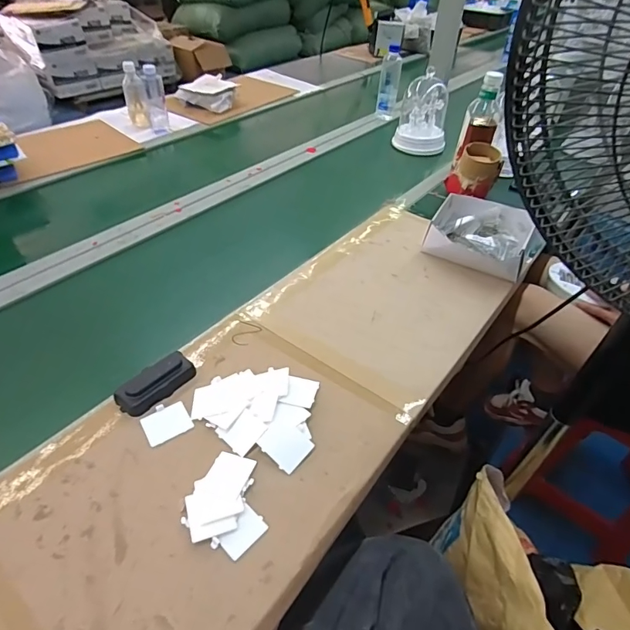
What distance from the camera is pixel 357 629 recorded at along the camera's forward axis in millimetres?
469

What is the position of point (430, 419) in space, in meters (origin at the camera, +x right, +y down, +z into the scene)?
(0.318, 0.288, 1.188)

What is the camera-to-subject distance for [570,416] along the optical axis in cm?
62.5

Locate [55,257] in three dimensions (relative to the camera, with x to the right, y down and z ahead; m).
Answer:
(-0.501, -0.111, 0.835)

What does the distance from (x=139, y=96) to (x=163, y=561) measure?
1300 mm

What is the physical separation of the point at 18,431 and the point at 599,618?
1.01m

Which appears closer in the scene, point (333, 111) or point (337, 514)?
point (337, 514)

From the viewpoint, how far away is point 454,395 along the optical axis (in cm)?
114.7

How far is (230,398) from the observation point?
0.58 m

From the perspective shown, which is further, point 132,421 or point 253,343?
point 253,343

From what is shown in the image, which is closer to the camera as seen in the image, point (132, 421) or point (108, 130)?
point (132, 421)

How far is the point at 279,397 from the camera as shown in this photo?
1.890 ft

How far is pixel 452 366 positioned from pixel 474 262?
0.26 metres

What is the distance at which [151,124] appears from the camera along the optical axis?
1.33 meters

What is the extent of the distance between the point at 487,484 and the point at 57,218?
1.18 metres

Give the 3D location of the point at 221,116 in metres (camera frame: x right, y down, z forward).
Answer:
(-0.318, -0.674, 1.463)

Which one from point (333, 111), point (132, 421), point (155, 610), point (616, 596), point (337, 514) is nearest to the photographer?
point (155, 610)

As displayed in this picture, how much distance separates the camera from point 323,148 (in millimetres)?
1272

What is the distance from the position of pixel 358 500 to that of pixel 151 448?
0.26 m

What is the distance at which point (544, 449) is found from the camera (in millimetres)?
694

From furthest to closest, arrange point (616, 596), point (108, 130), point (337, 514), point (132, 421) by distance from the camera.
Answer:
1. point (108, 130)
2. point (616, 596)
3. point (132, 421)
4. point (337, 514)

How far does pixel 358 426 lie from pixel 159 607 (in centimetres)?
29.1

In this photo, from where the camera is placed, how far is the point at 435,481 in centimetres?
117.1
